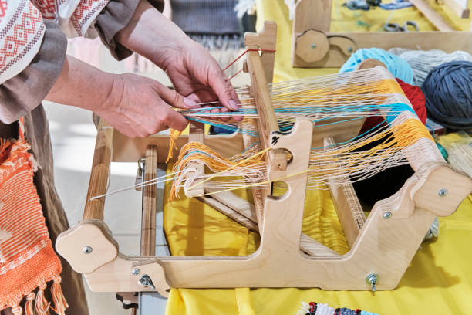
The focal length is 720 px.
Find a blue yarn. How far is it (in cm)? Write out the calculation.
Location: (383, 57)
Opposite edges: (350, 56), (412, 69)
Apparent size = √((412 − 350)² + (69 − 56)²) = 63 px
True size ≈ 10.6 cm
Distance = focal length × true size ÷ apparent size = 720 × 10.6 ÷ 63 = 121.1 cm
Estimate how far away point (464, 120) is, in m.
1.190
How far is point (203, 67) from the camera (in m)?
1.000
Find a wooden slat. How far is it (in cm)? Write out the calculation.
Location: (250, 218)
Opposite edges: (205, 191), (338, 254)
Apparent size = √((338 − 205)² + (254 − 191)²) = 147 px
True size ≈ 20.8 cm
Distance = focal length × true size ÷ apparent size = 720 × 20.8 ÷ 147 = 101.9 cm
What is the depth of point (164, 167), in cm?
112.6
